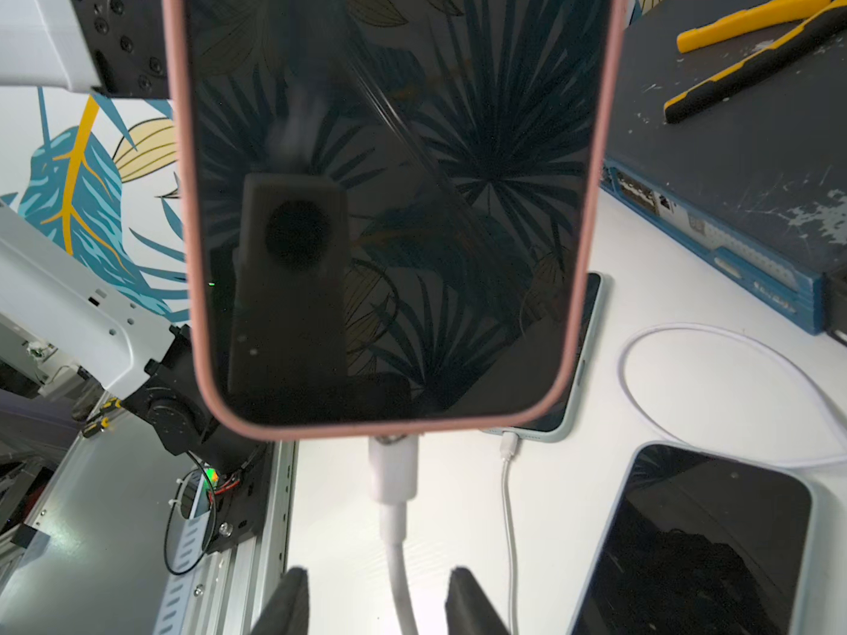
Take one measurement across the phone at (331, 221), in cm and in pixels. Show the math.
Actual size ~ 7.0 cm
Opposite edges: (184, 221), (594, 221)
Size in pixels = 594 - 184 = 410 px
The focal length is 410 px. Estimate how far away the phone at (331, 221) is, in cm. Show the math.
Distance from the camera = focal length * actual size / size in pixels = 410 * 7.0 / 410 = 7.0 cm
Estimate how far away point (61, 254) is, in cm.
32.5
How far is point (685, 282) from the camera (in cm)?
29.9
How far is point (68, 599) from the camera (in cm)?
48.5
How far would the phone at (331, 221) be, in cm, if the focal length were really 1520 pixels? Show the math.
Distance from the camera = focal length * actual size / size in pixels = 1520 * 7.0 / 410 = 26.0 cm
